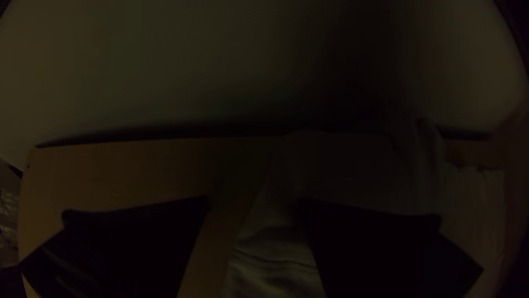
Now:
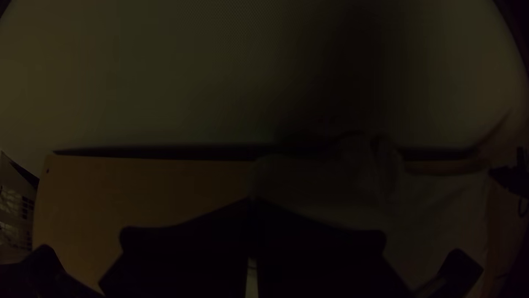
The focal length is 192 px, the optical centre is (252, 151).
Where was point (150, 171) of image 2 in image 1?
[111, 154]
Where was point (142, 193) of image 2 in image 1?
[103, 181]
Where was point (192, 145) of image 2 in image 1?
[159, 121]
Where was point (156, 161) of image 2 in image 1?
[118, 143]
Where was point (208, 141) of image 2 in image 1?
[176, 115]
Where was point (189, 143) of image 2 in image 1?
[155, 120]
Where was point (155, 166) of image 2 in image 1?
[116, 149]
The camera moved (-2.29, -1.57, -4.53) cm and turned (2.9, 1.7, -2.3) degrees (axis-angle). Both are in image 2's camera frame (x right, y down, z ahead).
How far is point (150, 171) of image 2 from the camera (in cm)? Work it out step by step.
Same point in image 1: (111, 154)
Lens distortion: too large to triangulate
Depth ≈ 17.6 cm
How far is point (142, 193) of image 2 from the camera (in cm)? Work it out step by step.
Same point in image 1: (103, 181)
Lens distortion: too large to triangulate
Depth ≈ 16.5 cm
